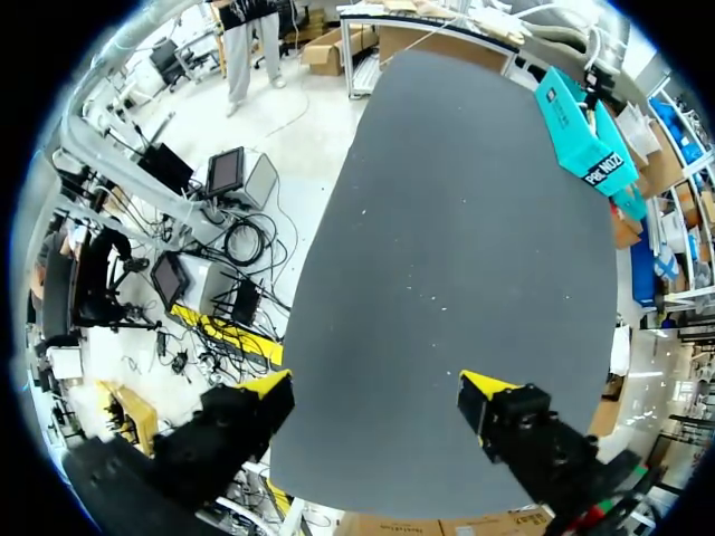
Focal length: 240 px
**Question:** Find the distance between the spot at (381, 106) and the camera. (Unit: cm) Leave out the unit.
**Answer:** 39.2

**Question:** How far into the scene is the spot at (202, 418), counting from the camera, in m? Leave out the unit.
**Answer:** 0.053

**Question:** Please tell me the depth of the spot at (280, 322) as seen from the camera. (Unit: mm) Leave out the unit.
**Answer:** 992

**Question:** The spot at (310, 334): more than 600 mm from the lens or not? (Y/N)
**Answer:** N

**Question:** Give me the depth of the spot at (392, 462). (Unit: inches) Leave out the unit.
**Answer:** 11.8

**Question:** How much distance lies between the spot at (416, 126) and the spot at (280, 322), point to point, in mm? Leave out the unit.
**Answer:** 923

